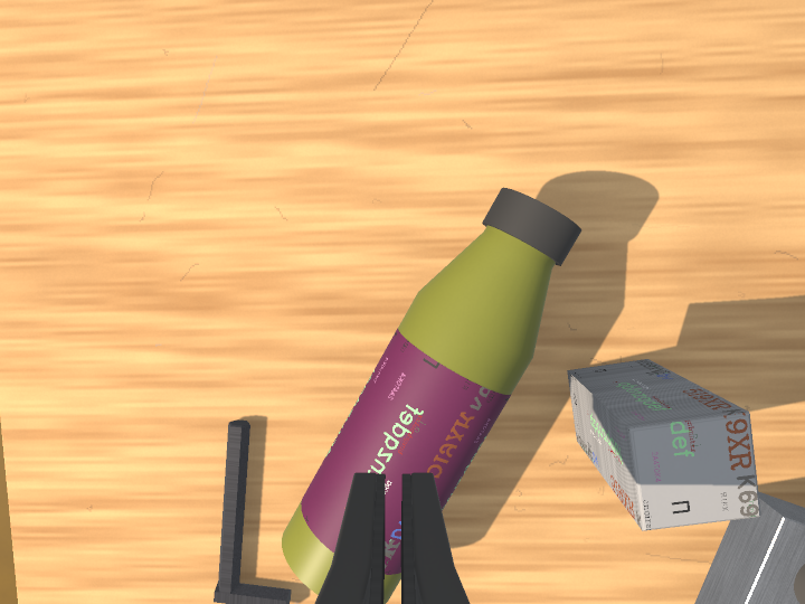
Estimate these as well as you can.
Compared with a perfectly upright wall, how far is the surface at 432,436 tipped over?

82 degrees.

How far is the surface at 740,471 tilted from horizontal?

0 degrees.

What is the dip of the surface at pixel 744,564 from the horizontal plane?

90 degrees.

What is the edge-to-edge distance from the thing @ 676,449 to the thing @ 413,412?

1.9 cm.

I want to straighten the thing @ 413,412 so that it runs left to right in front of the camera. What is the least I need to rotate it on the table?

61 degrees.

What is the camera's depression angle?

84 degrees.

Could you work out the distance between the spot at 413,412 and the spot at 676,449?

7.4 cm.

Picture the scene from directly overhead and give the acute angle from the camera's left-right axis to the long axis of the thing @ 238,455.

85 degrees.

